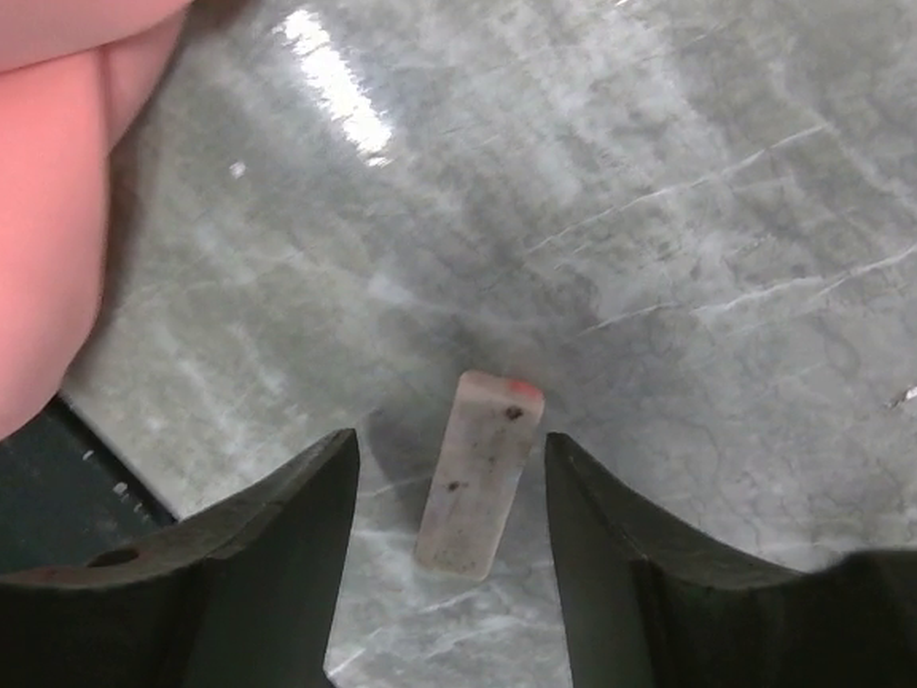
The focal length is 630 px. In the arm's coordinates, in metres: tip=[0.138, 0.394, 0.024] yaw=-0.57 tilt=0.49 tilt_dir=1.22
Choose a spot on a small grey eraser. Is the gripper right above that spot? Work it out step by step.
Small grey eraser: pixel (481, 472)
Going straight down, the gripper lands at: (448, 447)
Offset right in the picture ~ 0.007 m
Offset up in the picture ~ -0.006 m
Picture right, in the arm's axes = (cos(yaw), sin(yaw)) = (cos(-0.57), sin(-0.57)) = (0.842, -0.540)
Picture up, in the arm's axes = (-sin(yaw), cos(yaw)) = (0.540, 0.842)
Move = offset right * picture right + offset up * picture up = 0.007 * (0.842, -0.540) + (-0.006) * (0.540, 0.842) = (0.003, -0.009) m
Goal = tip + move = (0.138, 0.394) + (0.003, -0.009) = (0.141, 0.385) m
Length of the move = sqrt(0.003**2 + (-0.009)**2) = 0.009 m
Lined up (within 0.02 m)? 0.009 < 0.02, so yes
